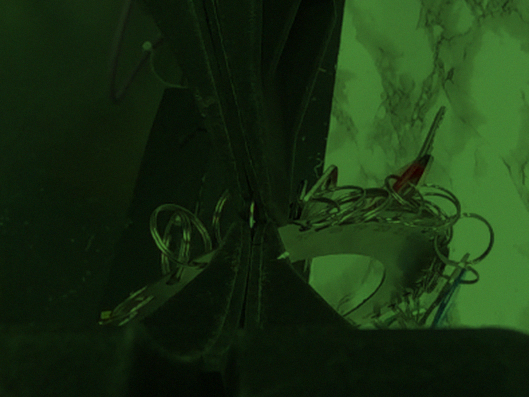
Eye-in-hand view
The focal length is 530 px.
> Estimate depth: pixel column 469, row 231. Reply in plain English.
39.1 centimeters, roughly.
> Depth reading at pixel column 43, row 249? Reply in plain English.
Maybe 45.7 centimeters.
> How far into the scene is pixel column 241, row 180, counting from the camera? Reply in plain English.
It's about 14.0 centimeters away.
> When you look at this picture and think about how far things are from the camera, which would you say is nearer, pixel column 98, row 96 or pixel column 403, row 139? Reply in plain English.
Pixel column 403, row 139, I think.
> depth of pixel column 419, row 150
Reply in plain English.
It's about 42.3 centimeters away.
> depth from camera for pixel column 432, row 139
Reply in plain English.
About 41.6 centimeters from the camera.
